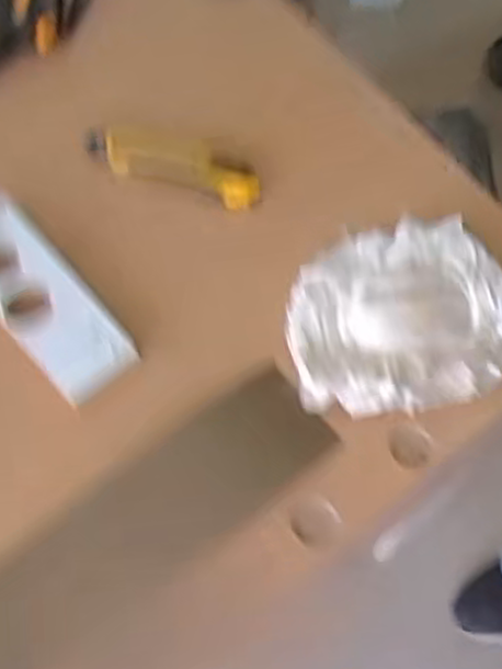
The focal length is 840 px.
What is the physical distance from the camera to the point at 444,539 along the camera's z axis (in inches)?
47.71

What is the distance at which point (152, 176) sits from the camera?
2.449 feet

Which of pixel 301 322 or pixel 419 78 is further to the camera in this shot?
pixel 419 78

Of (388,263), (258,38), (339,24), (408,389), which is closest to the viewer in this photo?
(408,389)

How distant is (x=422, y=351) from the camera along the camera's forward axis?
0.659m

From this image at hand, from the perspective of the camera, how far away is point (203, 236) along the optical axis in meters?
0.758

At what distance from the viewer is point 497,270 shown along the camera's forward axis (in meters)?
0.691

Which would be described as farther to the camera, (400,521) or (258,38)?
(400,521)

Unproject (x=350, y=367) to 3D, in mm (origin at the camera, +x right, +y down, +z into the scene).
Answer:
(79, 27, 662)

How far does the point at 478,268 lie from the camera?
2.275 ft

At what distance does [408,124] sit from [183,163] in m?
0.204

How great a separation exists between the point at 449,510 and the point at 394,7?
1043 mm

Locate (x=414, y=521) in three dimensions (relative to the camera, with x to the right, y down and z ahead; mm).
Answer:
(246, 280, 1218)

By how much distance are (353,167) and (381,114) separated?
0.073 m

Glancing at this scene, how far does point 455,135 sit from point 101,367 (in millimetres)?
801

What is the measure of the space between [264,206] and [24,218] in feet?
0.651

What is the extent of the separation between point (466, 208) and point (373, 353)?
168 millimetres

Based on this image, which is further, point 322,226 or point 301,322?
point 322,226

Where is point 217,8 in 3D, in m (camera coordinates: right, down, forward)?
(-0.031, -0.316, 0.865)

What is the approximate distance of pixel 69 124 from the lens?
0.825 metres

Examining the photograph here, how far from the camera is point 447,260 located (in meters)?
0.694

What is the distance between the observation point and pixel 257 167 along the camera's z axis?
28.61 inches

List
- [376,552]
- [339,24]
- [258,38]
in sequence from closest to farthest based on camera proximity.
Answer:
[258,38] < [376,552] < [339,24]
